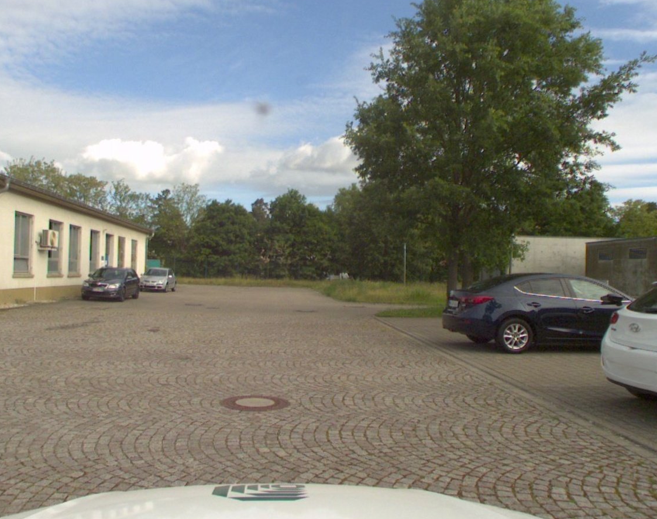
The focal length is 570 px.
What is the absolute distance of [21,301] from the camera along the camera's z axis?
62.5 ft

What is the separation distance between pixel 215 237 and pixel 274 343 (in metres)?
55.7

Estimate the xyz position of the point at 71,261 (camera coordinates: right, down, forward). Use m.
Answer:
(-11.95, 0.10, 24.69)

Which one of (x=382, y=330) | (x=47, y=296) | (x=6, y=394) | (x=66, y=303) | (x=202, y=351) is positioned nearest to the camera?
(x=6, y=394)

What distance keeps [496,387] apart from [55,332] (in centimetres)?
915

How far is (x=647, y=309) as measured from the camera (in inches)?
249

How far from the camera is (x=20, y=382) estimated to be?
6.84m

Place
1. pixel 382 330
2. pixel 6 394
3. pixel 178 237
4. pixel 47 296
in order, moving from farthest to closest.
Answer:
pixel 178 237 > pixel 47 296 > pixel 382 330 > pixel 6 394

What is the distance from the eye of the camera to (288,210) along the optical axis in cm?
6812

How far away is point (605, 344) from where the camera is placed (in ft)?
22.1

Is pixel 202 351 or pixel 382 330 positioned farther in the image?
pixel 382 330

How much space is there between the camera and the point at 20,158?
205 feet

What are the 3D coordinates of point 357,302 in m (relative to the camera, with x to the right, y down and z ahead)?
(1.11, 2.01, 27.16)

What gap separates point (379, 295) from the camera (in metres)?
27.8

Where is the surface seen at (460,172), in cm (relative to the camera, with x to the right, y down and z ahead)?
(422, -287, 2000)

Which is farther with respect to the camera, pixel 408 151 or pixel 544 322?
pixel 408 151

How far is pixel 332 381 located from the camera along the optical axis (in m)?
7.64

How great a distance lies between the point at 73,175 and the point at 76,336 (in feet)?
204

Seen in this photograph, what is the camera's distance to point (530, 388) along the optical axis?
24.7ft

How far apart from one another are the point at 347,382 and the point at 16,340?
699 cm

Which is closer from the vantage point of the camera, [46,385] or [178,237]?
[46,385]

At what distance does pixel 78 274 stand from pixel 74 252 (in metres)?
1.04

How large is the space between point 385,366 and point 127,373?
12.9 feet
